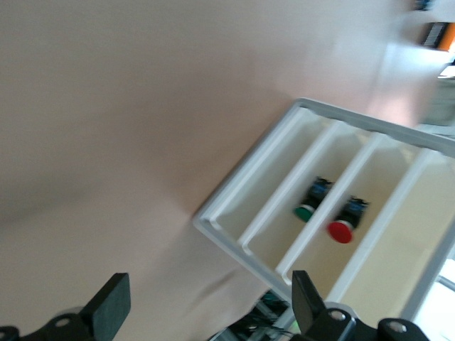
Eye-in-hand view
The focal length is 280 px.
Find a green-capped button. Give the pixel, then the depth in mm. (309,203), 448 millimetres
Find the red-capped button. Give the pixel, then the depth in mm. (345,222), 403 millimetres
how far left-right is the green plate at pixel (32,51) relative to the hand Green plate not visible
